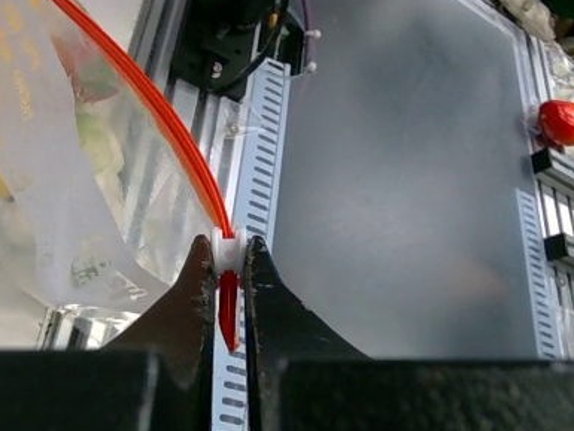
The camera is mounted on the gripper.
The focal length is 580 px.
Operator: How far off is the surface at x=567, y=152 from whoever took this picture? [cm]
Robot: 84.3 cm
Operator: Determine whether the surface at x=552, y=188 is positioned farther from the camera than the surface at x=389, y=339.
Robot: yes
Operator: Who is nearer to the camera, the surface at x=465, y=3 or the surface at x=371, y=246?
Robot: the surface at x=371, y=246
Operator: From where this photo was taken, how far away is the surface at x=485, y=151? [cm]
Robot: 72.1 cm
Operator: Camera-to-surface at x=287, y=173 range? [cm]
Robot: 51.4 cm
